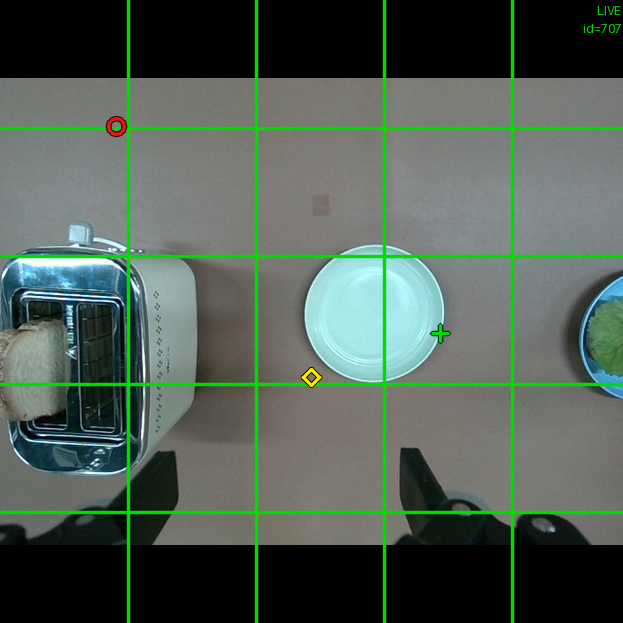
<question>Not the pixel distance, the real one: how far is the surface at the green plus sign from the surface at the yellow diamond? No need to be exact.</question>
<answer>20 cm.</answer>
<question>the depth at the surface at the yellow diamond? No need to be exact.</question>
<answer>58 cm.</answer>
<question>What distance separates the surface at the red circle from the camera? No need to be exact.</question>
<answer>53 cm.</answer>
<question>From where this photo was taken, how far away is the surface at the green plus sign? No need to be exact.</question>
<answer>55 cm.</answer>
